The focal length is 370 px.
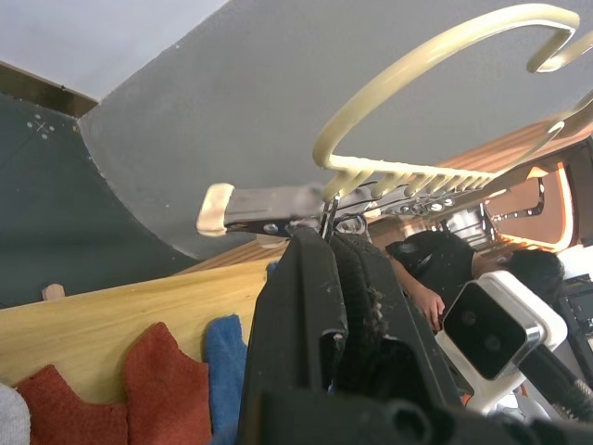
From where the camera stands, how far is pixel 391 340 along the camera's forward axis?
0.205 ft

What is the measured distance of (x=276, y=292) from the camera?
0.233 feet

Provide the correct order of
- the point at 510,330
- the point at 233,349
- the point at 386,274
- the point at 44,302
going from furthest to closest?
the point at 233,349 → the point at 44,302 → the point at 510,330 → the point at 386,274

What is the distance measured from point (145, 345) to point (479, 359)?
0.26 metres

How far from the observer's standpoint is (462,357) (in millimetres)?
180

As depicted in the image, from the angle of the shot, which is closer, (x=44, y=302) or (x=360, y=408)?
(x=360, y=408)

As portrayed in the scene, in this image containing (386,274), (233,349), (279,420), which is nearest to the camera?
(279,420)

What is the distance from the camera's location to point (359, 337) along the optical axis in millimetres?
66

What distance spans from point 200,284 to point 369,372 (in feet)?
1.19

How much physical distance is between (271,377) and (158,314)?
31.8 cm

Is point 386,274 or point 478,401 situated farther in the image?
point 478,401

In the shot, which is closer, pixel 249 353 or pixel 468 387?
pixel 249 353

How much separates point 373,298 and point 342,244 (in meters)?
0.02

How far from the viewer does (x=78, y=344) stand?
276 millimetres

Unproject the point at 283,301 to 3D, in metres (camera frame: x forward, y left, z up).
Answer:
(0.069, 0.002, -0.015)

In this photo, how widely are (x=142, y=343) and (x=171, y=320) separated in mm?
43

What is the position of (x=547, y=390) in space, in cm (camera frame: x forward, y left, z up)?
(16.5, -11.4, -7.7)

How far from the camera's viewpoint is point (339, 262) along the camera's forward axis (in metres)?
0.08

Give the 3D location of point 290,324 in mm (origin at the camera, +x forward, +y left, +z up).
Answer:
(65, 1, -18)

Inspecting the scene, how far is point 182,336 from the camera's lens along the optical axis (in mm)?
355

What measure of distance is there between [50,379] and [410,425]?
0.913ft

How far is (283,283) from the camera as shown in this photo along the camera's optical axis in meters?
0.07

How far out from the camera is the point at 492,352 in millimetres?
169
